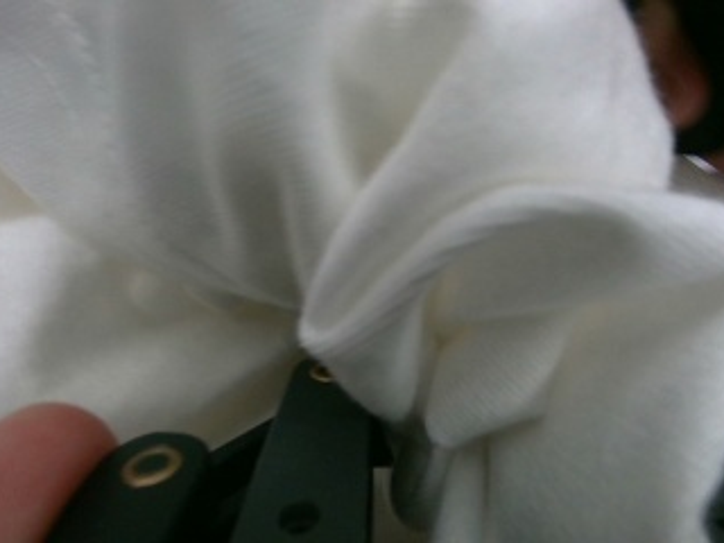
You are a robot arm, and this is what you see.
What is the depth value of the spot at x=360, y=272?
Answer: 3.0 inches, roughly.
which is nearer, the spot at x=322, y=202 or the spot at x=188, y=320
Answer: Going with the spot at x=322, y=202.
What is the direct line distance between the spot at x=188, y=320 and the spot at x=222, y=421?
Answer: Straight line: 1.1 inches.
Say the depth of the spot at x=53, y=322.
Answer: Roughly 4.6 inches.
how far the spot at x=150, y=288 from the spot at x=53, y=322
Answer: ~0.8 inches
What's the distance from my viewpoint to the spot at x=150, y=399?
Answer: It's roughly 4.5 inches from the lens.
